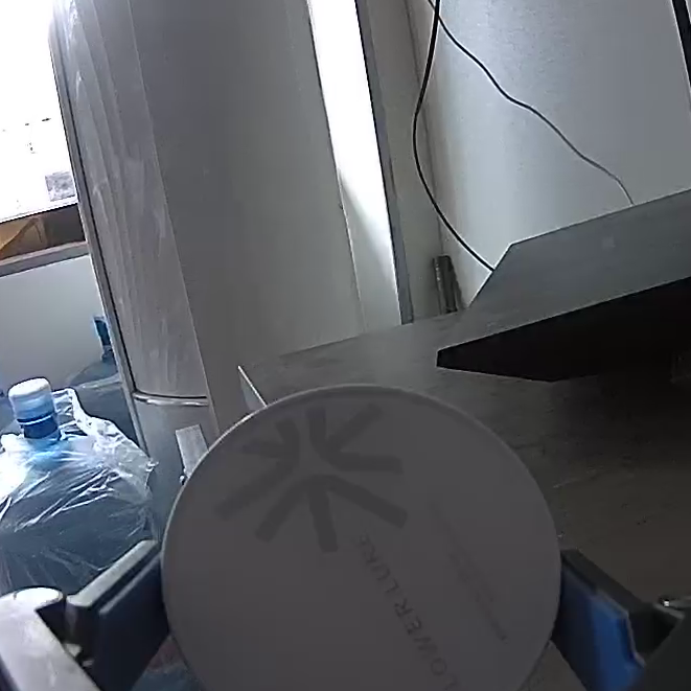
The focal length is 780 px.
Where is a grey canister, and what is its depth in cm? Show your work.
Pixel: (361, 574)
Edges: (202, 460), (519, 687)
Span in pixels = sqrt((519 - 202)^2 + (687 - 460)^2) = 390 px
Real span ≈ 6.4 cm
Depth = focal length * real span / span in pixels = 780 * 6.4 / 390 = 12.8 cm
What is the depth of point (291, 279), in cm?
101.8
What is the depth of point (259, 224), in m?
0.977
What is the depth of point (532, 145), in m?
0.953
